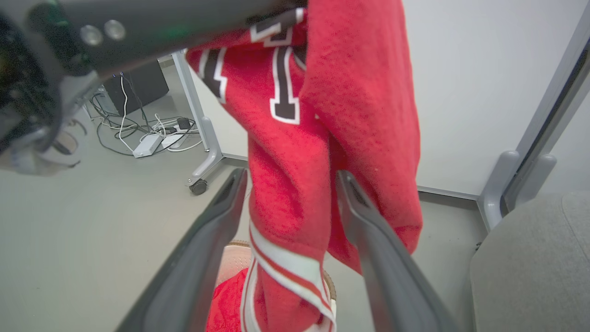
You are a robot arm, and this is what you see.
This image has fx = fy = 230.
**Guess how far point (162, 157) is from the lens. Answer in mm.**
1101mm

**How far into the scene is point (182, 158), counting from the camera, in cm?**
107.1cm

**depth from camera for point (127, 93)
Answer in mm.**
1550mm

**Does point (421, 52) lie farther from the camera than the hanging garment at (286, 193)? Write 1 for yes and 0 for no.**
1

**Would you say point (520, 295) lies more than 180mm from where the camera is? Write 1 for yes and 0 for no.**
1

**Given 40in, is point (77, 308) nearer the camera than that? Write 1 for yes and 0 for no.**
1

